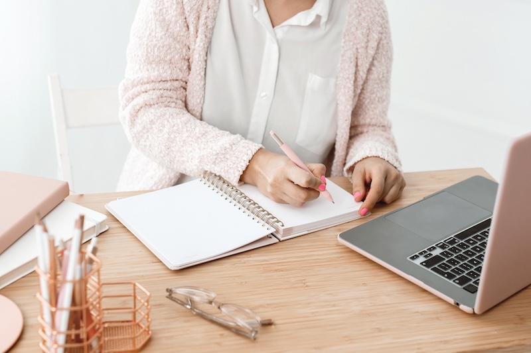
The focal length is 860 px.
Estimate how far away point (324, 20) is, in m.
1.371
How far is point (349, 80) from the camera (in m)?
1.381
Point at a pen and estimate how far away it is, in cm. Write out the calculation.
Location: (68, 285)
Edges: (59, 352), (80, 215)
Size in the image = √((80 - 59)² + (352 - 215)²) = 139 px
Real size ≈ 13.2 cm
Depth = focal length · real size / size in the image = 860 · 13.2 / 139 = 81.7 cm
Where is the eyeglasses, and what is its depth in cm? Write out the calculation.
Location: (231, 310)
Edges: (166, 288), (272, 324)
Size in the image = √((272 - 166)² + (324 - 288)²) = 112 px
Real size ≈ 12.3 cm
Depth = focal length · real size / size in the image = 860 · 12.3 / 112 = 94.4 cm
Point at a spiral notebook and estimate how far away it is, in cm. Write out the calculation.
Location: (223, 218)
Edges: (121, 222), (356, 212)
Size in the image = √((356 - 121)² + (222 - 212)²) = 235 px
Real size ≈ 30.5 cm
Depth = focal length · real size / size in the image = 860 · 30.5 / 235 = 111.6 cm
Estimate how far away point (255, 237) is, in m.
1.065
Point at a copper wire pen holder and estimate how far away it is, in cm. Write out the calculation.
Location: (93, 314)
Edges: (39, 311), (149, 318)
Size in the image = √((149 - 39)² + (318 - 311)²) = 110 px
Real size ≈ 11.2 cm
Depth = focal length · real size / size in the image = 860 · 11.2 / 110 = 87.6 cm
